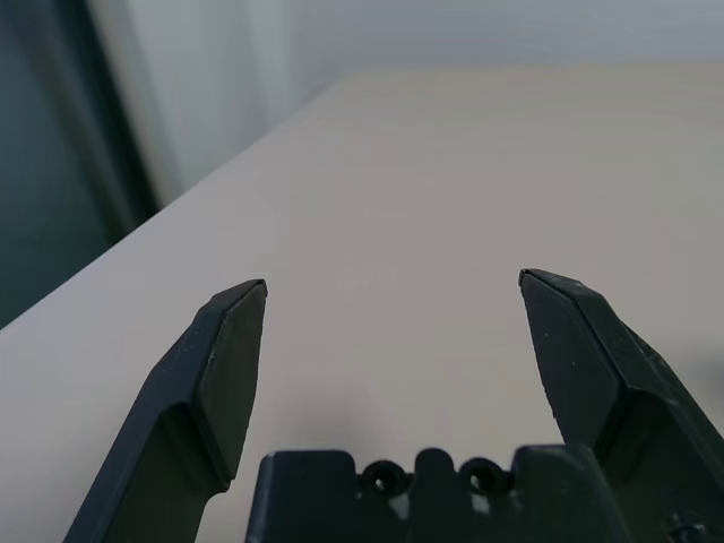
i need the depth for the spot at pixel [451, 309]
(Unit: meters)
Somewhere near 0.284 m.
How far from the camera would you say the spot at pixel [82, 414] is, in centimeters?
Close to 22.2 cm.
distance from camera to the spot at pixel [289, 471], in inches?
Roughly 2.4 in from the viewpoint.
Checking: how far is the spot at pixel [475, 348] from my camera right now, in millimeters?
That's 252 mm.
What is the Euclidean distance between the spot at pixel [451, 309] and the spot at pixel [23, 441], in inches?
Estimated: 9.3 in.
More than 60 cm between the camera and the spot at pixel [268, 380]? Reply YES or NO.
NO
